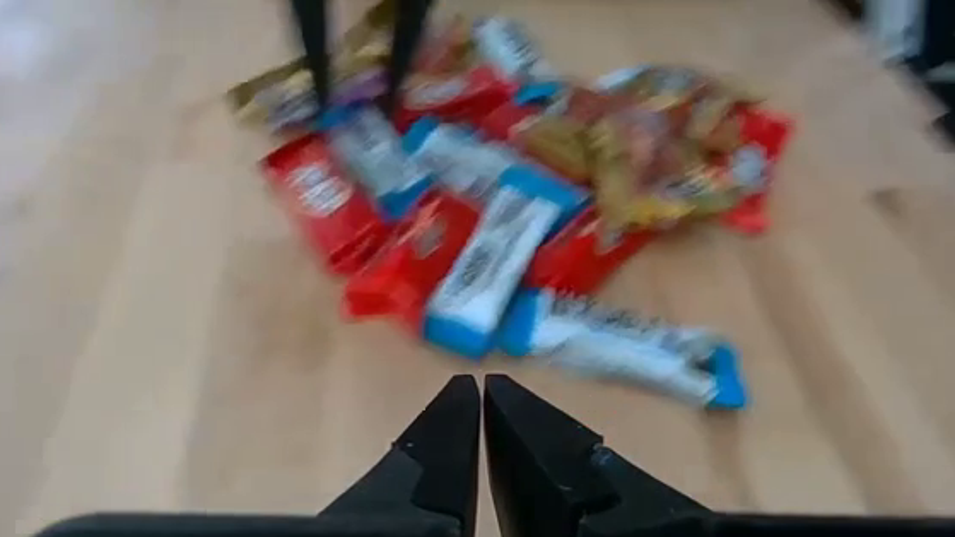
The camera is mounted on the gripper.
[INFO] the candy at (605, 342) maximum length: 92 millimeters
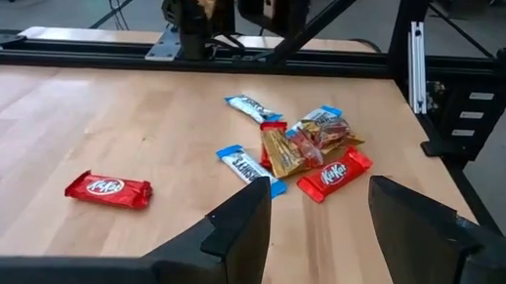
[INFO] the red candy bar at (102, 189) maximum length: 82 millimeters
